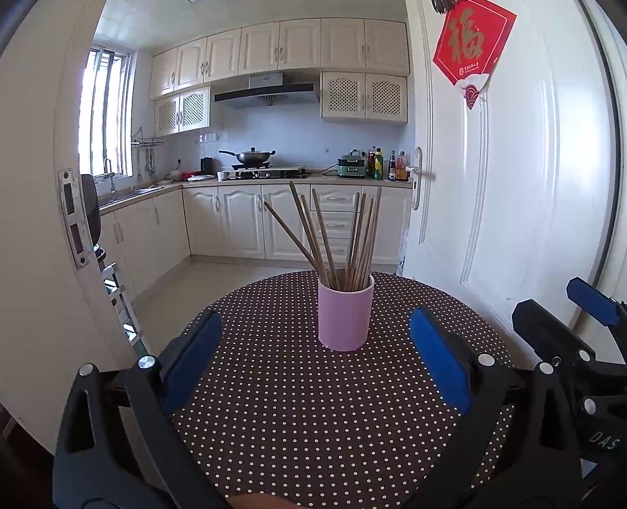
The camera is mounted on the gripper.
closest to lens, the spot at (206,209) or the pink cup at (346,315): pink cup at (346,315)
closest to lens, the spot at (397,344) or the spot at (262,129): spot at (397,344)
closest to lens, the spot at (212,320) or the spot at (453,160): spot at (212,320)
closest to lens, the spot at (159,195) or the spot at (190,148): spot at (159,195)
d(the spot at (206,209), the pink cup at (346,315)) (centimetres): 200
